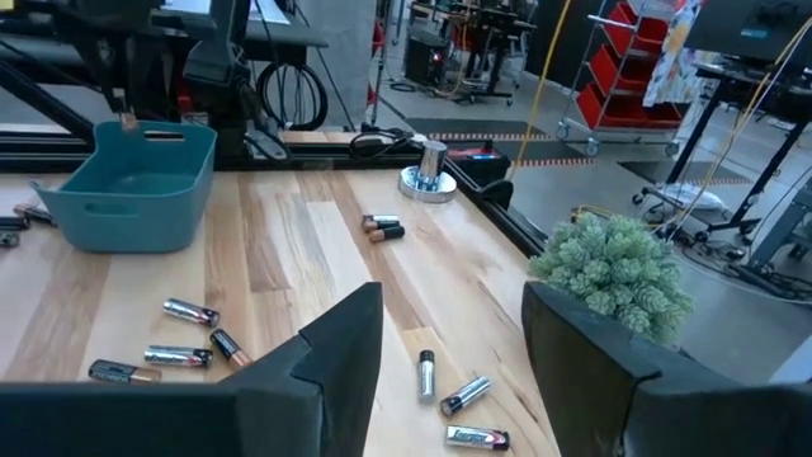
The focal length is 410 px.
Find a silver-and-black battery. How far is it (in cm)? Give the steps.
Location: (426, 354)
Edge pixels: (426, 349), (426, 403)
Span in pixels = 403 - 349 = 54 px
Physical span ≈ 4.8 cm
Distance = focal length · physical span / span in pixels = 410 · 4.8 / 54 = 36.4 cm
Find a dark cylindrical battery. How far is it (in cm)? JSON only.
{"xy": [111, 372], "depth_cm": 30.7}
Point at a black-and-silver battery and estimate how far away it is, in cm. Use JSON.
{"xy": [466, 395], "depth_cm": 34.5}
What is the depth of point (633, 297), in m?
0.346
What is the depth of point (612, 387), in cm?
6.4
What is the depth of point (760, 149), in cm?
339.8
